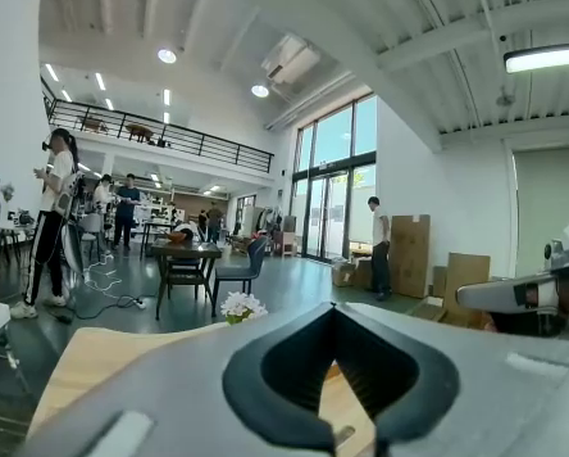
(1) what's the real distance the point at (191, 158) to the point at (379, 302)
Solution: ~5.92 meters
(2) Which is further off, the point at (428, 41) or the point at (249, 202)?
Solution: the point at (249, 202)
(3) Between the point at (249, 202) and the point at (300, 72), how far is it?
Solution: ~4.49 meters
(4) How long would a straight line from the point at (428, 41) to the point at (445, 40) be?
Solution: ~0.14 meters
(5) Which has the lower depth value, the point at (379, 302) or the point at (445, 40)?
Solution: the point at (445, 40)
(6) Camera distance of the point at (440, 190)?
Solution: ~2.29 meters
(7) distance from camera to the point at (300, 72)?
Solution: ~4.21 meters
